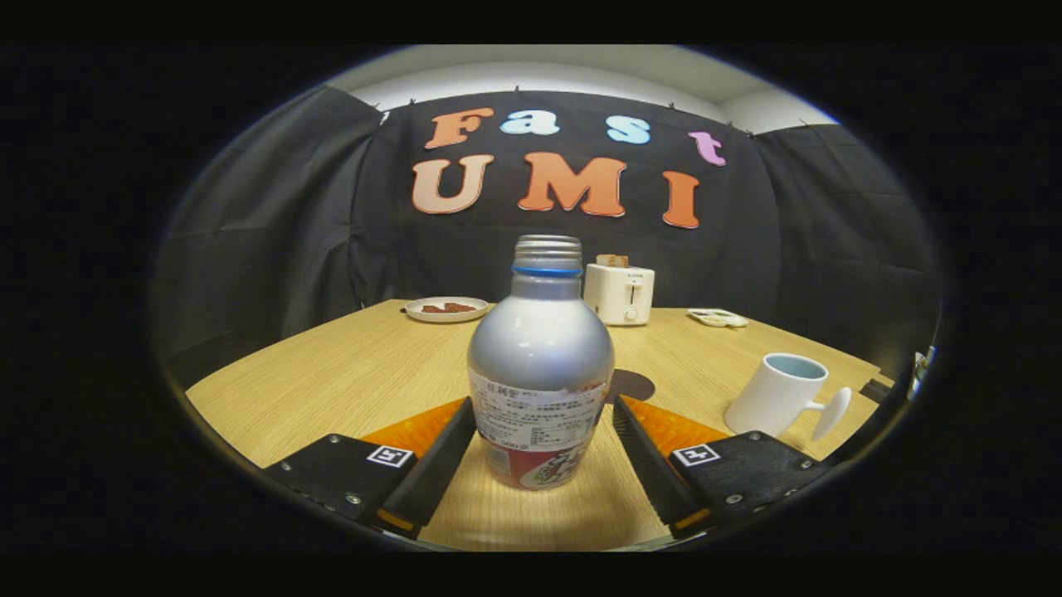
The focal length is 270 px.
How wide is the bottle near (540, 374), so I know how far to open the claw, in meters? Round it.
0.06m
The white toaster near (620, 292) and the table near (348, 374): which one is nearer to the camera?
the table
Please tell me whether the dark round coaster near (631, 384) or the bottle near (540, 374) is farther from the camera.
the dark round coaster
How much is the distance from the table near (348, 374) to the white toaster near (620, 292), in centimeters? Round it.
49cm
